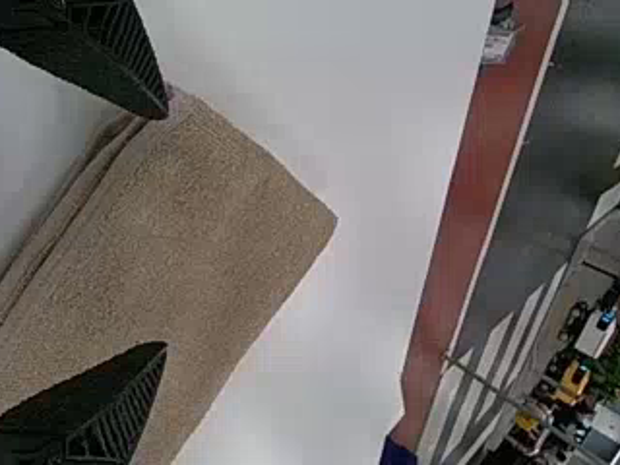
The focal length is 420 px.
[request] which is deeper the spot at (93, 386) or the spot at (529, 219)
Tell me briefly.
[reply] The spot at (529, 219) is further.
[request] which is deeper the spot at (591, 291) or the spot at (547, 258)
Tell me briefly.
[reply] The spot at (591, 291) is further.
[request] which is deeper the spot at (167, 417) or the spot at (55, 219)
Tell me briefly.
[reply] The spot at (167, 417) is further.
